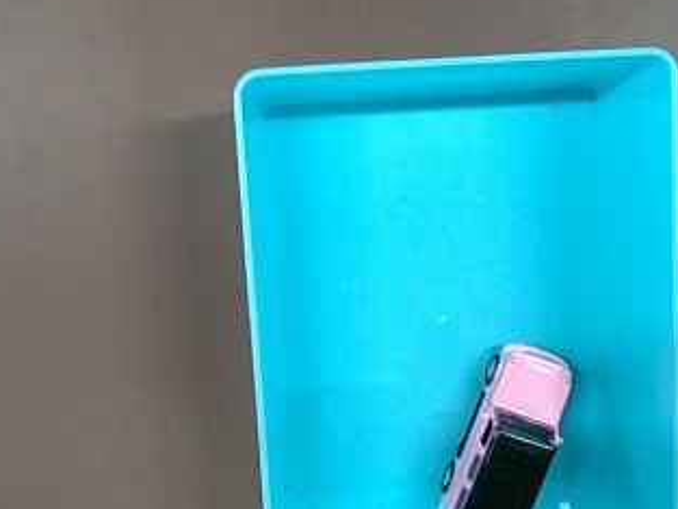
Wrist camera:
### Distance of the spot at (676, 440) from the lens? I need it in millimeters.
468 millimeters.

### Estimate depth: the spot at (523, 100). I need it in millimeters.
547 millimeters.

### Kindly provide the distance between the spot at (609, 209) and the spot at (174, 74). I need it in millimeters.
289 millimeters.

